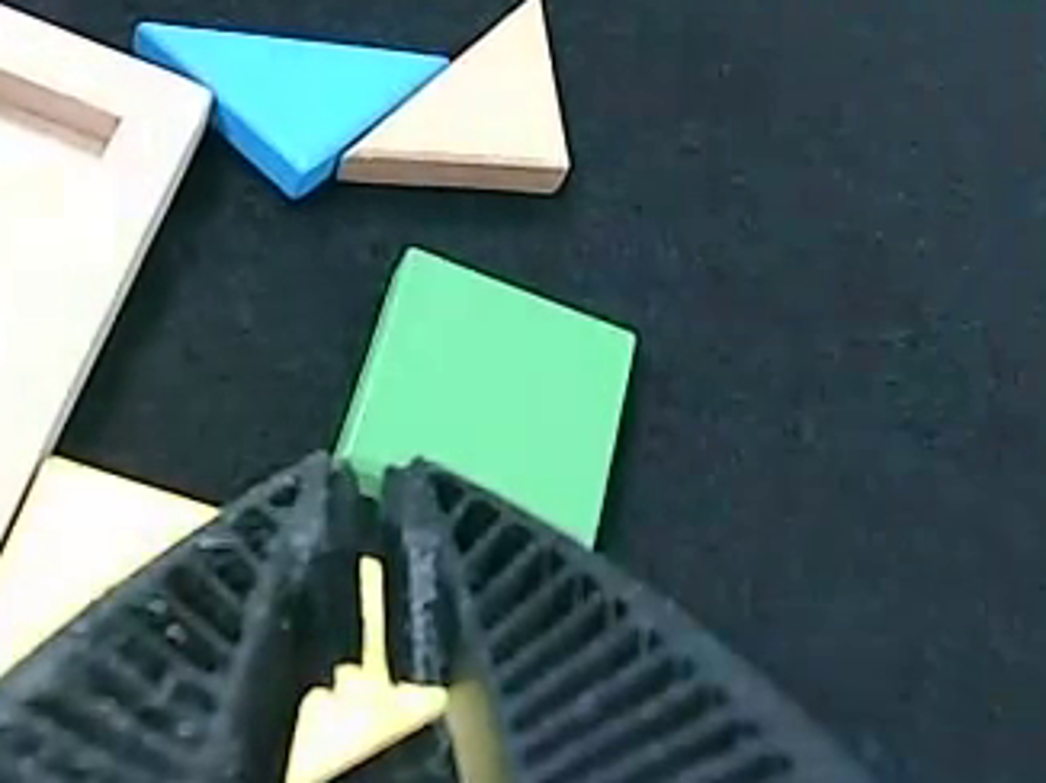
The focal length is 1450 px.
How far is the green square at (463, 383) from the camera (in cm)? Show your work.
Real size: about 3.5 cm
Edges: (368, 352), (617, 435)
Size in pixels = sqrt((617 - 368)^2 + (435 - 352)^2) = 262 px
Depth = focal length * real size / size in pixels = 1450 * 3.5 / 262 = 19.4 cm
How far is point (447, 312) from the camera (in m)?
0.192
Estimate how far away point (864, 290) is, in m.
0.225
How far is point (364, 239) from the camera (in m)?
0.205
